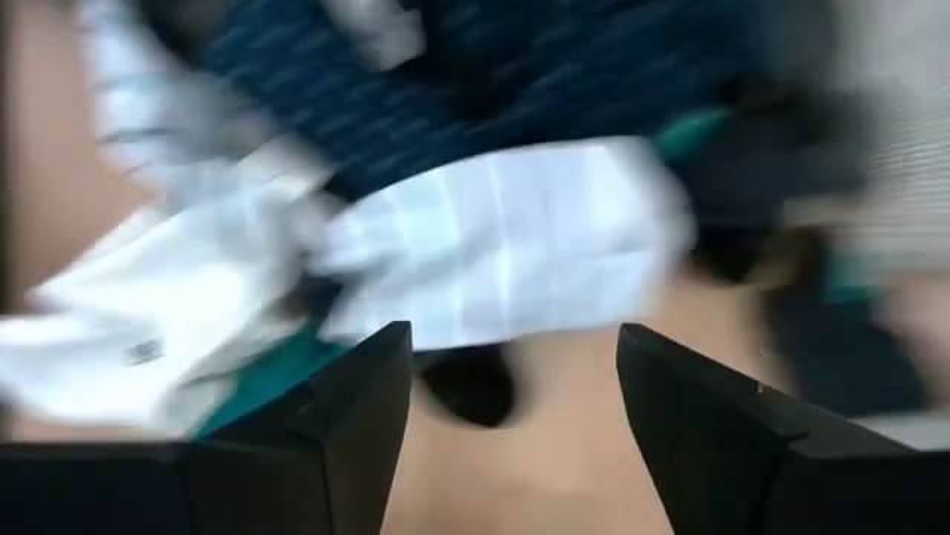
Operator: Tool frame: the blue garment at [539, 72]'s up/down offset from the tool axis?
Robot: 6 cm up
Operator: On which side, left or right, of the fingers is the blue garment at [539, 72]?
Robot: right
Operator: Along the direction of approach, how far does the blue garment at [539, 72] lie ahead of the tips?
Robot: 13 cm
